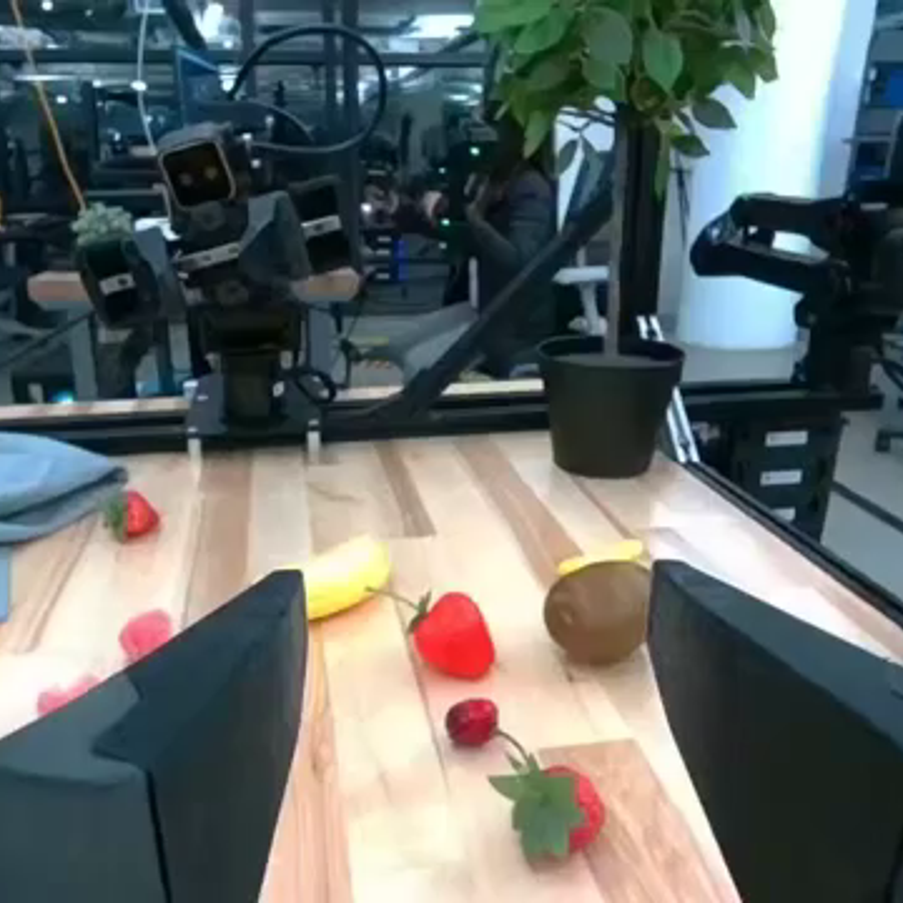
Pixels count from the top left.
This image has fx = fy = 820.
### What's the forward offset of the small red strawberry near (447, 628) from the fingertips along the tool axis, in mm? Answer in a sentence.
The approach-axis offset between the TCP and the small red strawberry near (447, 628) is 261 millimeters.

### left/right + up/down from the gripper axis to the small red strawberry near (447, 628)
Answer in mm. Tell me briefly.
You'd move 14 millimeters right and 165 millimeters down.

